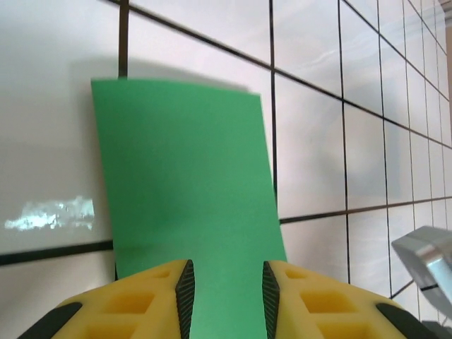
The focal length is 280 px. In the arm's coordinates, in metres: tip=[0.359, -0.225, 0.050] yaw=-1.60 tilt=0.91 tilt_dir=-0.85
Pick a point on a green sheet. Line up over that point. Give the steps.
Green sheet: at (187, 176)
Going straight down, the gripper lands at: (167, 256)
Gap right in the picture ≈ 0.009 m
Gap up in the picture ≈ 0.036 m
Picture right, in the arm's axes = (cos(yaw), sin(yaw)) = (cos(-1.60), sin(-1.60)) = (-0.029, -1.000)
Picture up, in the arm's axes = (-sin(yaw), cos(yaw)) = (1.000, -0.029)
Move = gap right · picture right + gap up · picture up = 0.009 · (-0.029, -1.000) + 0.036 · (1.000, -0.029) = (0.036, -0.010) m
Goal = tip + move = (0.359, -0.225) + (0.036, -0.010) = (0.395, -0.235) m
Distance to move = √(0.036² + (-0.010)²) = 0.037 m
Already lined up (within 0.02 m)? 0.037 ≥ 0.02, so no
